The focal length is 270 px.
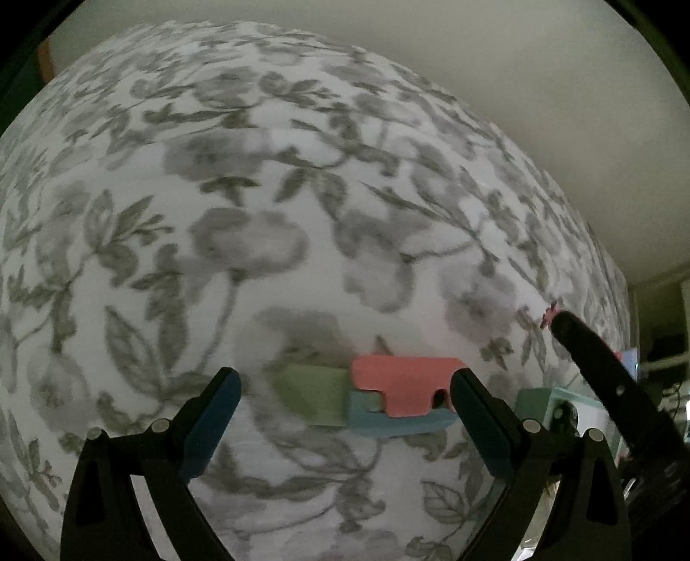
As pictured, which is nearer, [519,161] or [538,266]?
[538,266]

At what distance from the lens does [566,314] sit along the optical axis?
107 mm

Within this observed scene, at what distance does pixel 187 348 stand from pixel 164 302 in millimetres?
28

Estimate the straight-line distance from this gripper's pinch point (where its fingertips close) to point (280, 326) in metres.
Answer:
0.04

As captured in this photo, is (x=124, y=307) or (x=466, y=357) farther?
(x=466, y=357)

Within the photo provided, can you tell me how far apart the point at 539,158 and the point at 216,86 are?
1.534 ft

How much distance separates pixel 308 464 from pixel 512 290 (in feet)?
0.61

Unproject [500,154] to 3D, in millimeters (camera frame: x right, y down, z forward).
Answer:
(189, -172, 245)

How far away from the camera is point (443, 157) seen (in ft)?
0.68

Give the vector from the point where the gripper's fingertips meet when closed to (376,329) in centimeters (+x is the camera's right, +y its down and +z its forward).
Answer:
(1.9, -1.6, 1.8)

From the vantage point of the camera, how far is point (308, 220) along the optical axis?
0.15 meters

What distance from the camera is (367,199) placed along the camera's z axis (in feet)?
0.52

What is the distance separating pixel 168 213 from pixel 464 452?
0.804 feet

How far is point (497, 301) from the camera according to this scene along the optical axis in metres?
0.18

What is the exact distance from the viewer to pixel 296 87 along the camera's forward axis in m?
0.19

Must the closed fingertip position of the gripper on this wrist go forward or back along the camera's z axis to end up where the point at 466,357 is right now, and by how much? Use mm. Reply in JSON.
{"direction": "forward", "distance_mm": 30}

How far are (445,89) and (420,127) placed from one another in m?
0.14

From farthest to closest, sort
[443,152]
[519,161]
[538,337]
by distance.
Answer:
[519,161], [443,152], [538,337]

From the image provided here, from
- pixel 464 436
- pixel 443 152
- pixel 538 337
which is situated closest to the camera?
pixel 464 436

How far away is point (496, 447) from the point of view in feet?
0.22

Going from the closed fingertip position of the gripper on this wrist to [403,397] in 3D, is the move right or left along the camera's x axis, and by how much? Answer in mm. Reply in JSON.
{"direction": "right", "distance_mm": 30}

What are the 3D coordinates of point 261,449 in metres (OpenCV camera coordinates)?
(-0.042, 0.078, 0.115)

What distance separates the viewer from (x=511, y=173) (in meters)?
0.24

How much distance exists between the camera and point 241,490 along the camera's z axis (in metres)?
0.10

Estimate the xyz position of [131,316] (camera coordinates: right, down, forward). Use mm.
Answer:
(-117, 11, 111)

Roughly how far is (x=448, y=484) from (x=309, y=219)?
19.5 centimetres
